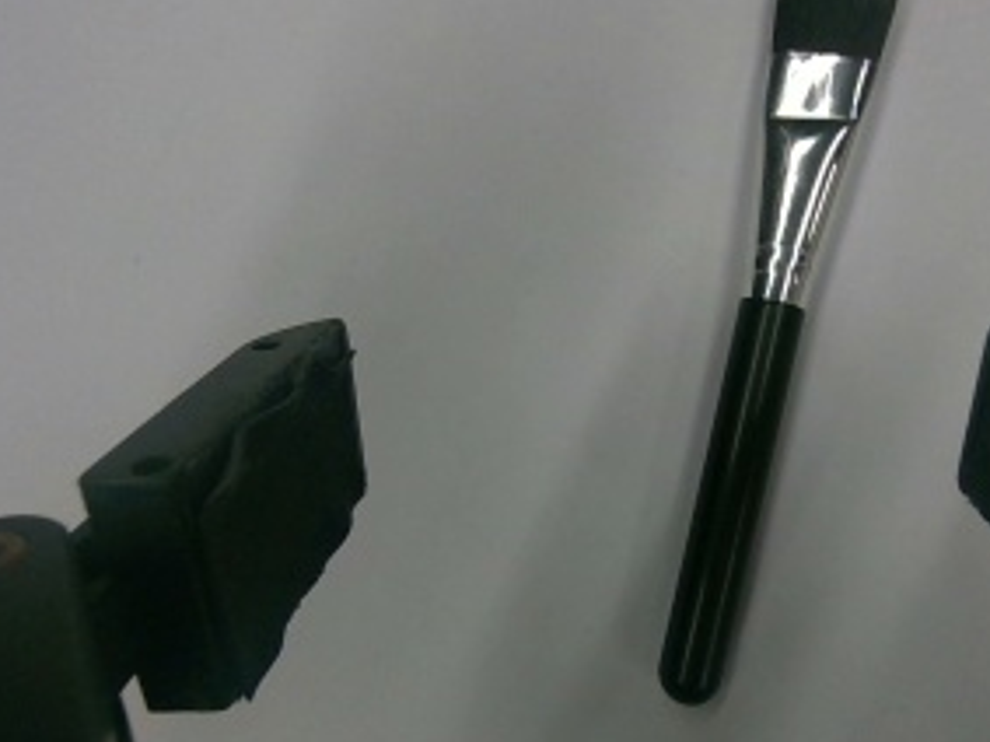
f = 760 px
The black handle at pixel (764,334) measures 12 millimetres across.
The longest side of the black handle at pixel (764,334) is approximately 77 millimetres.
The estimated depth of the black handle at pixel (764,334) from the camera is 139 millimetres.
